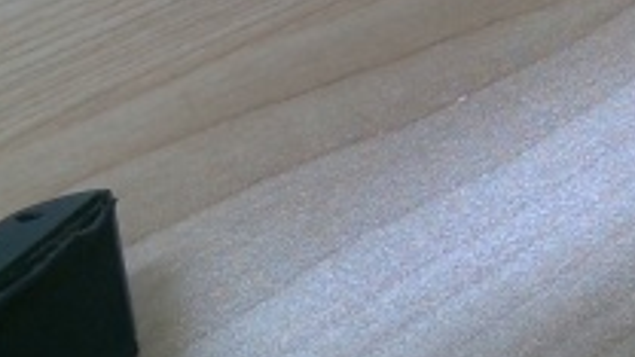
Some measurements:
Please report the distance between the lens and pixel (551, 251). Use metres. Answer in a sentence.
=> The camera sees pixel (551, 251) at a depth of 0.098 m.
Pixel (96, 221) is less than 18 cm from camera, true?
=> Yes
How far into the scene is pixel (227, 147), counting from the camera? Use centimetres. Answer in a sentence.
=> Looking through the camera, pixel (227, 147) is about 11.3 cm away.
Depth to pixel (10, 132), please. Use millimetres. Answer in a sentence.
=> Pixel (10, 132) sits 119 mm from the camera.
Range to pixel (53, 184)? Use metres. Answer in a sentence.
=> In camera coordinates, pixel (53, 184) has a depth of 0.113 m.
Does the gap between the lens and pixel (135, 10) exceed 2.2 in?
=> Yes
